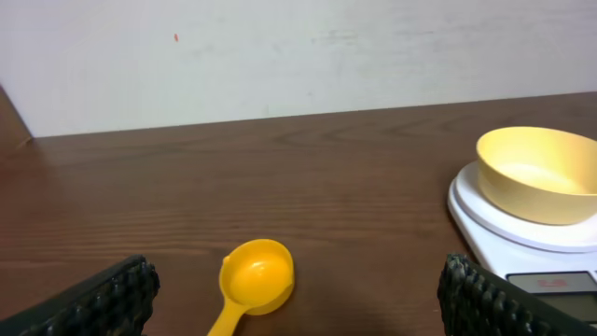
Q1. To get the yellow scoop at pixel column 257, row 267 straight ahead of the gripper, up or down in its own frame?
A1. down

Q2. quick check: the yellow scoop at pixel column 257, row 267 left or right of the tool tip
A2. left

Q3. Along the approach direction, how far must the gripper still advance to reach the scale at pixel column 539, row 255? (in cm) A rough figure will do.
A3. approx. 13 cm

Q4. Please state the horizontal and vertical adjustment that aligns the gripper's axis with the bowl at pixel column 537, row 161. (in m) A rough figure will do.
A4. right 0.25 m, down 0.06 m

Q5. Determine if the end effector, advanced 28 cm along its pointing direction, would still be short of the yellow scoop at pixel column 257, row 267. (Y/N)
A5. N

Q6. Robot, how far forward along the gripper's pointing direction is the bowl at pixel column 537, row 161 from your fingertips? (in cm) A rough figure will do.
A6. approx. 22 cm

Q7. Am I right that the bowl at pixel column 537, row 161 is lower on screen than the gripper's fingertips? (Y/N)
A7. N

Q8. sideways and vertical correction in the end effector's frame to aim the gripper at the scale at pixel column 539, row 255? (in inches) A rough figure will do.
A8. right 8 in, down 4 in

